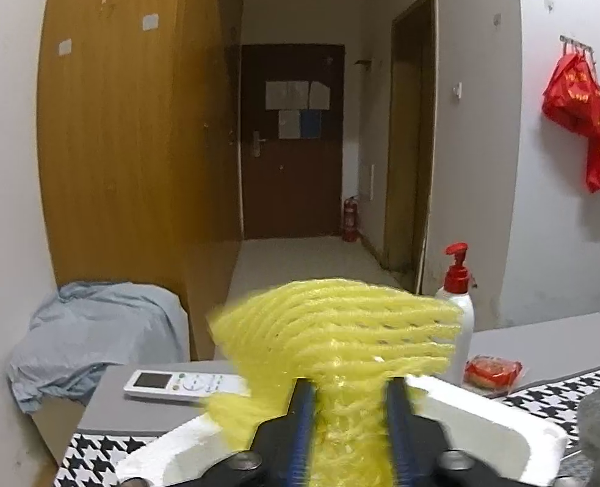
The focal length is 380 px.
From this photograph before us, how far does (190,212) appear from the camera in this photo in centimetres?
157.2

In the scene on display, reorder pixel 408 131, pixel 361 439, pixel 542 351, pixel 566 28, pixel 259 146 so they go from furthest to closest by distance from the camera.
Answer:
1. pixel 259 146
2. pixel 408 131
3. pixel 566 28
4. pixel 542 351
5. pixel 361 439

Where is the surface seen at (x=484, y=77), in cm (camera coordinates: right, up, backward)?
(78.3, 76.8, -140.9)

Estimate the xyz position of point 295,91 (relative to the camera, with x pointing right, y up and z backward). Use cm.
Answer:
(-7.7, 154.2, -359.1)

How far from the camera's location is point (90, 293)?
129.1 cm

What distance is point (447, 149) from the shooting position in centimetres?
183.1

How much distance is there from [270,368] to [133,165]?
1.318 meters

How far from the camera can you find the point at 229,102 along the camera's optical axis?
9.616 feet

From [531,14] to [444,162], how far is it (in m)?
0.966

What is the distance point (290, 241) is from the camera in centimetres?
384.1

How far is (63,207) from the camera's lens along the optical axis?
1.263 metres

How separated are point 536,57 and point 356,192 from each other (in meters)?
2.794

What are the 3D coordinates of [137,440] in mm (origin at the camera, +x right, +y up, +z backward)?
(-195, -216, -360)

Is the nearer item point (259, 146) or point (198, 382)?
point (198, 382)

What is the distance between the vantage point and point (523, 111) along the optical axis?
1.183m

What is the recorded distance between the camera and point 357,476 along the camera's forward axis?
0.096m

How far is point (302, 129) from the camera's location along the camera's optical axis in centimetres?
370.4

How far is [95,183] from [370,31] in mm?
2897

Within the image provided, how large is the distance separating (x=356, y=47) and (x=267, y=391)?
4.001 m

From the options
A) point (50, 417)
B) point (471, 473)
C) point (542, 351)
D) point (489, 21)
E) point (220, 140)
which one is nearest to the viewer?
point (471, 473)

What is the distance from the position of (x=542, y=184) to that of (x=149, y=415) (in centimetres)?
150.5

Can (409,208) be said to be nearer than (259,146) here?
Yes

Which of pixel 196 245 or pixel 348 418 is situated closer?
pixel 348 418
